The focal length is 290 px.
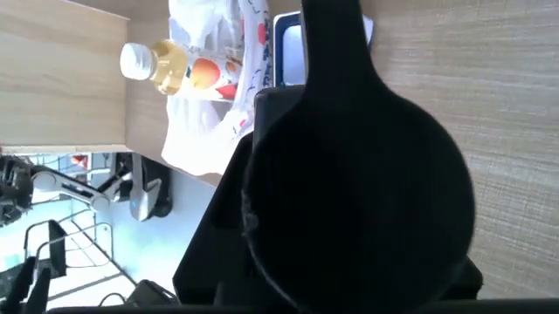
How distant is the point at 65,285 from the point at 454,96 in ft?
9.917

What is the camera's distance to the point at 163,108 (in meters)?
0.632

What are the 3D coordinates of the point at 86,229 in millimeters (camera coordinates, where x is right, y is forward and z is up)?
(-1856, 2739, -718)

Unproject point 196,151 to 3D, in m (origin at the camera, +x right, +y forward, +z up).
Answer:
(-0.120, 0.415, 0.007)

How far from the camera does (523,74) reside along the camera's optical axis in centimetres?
24.9

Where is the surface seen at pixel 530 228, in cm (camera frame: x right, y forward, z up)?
(22.0, 24.6, -6.4)

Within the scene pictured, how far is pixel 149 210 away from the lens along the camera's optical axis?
1794 millimetres

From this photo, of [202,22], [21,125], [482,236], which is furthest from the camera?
[21,125]

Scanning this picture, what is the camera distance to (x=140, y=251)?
2.235 meters

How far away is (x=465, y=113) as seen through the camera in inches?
10.81

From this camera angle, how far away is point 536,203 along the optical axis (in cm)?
24.3

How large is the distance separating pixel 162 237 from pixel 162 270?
0.758 ft

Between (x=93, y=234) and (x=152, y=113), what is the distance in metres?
2.698

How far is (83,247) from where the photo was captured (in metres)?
2.629

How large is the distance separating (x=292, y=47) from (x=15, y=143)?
67.2 cm

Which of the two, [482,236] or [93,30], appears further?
[93,30]

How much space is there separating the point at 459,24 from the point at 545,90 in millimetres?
96

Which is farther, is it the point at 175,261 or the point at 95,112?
the point at 175,261

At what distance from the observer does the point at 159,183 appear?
180.9 cm

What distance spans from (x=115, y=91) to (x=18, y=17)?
220 mm

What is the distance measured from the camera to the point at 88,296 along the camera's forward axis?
88.15 inches

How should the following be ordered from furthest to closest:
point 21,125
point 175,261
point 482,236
point 175,261 > point 21,125 > point 482,236

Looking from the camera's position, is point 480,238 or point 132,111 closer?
point 480,238
